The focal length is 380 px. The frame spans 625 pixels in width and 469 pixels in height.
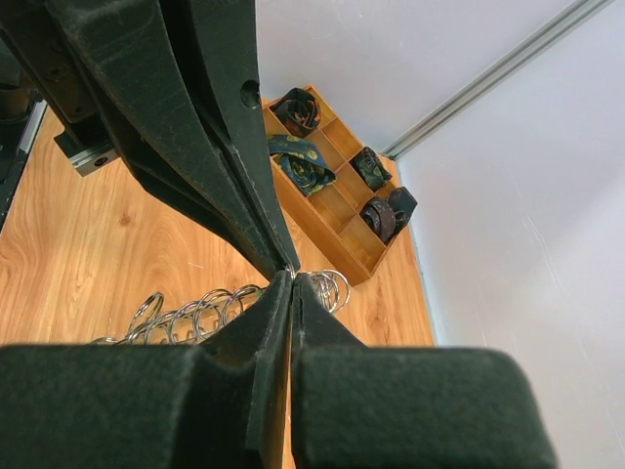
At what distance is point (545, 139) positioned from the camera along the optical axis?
0.702 meters

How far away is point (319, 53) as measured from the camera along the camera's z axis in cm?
75.2

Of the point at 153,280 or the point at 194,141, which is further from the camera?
the point at 153,280

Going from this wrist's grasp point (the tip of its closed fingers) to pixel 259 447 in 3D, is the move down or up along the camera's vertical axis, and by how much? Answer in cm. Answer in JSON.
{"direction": "down", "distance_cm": 1.6}

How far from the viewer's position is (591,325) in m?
0.576

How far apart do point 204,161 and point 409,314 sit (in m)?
0.687

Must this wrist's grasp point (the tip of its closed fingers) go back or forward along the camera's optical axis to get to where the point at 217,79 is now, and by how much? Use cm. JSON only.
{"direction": "back", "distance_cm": 3.6}

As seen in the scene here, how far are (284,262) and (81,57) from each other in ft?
0.325

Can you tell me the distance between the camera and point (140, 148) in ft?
0.467

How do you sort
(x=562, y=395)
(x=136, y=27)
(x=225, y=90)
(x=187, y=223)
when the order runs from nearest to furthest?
(x=136, y=27) → (x=225, y=90) → (x=187, y=223) → (x=562, y=395)

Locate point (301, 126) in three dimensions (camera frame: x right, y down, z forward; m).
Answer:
(-0.015, -0.190, 0.684)

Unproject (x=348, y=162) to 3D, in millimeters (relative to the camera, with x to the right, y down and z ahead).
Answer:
(76, -136, 747)

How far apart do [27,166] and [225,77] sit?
441 mm

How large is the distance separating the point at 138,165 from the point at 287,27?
0.653m

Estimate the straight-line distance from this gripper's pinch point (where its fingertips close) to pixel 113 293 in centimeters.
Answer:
36.1

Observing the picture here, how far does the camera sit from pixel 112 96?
0.096 metres

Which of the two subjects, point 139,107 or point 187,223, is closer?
point 139,107

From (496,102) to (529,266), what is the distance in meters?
0.366

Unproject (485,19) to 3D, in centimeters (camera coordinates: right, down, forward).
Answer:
(33.4, -40.3, 71.2)

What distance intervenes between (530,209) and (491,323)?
222 mm

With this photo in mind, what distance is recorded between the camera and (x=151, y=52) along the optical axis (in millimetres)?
94

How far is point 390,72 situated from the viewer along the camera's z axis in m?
0.803

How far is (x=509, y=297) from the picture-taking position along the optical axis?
27.00 inches

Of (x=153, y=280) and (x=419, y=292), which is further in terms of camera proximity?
(x=419, y=292)

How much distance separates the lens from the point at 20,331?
0.366 metres

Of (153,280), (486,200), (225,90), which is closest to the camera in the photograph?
(225,90)

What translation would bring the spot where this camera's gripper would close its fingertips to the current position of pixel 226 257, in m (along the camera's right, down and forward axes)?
(-0.113, 0.017, 0.397)
